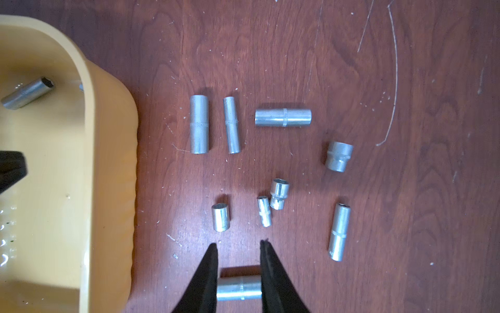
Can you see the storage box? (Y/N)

Y.

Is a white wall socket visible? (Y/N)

N.

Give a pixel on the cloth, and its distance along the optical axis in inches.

No cloth visible.

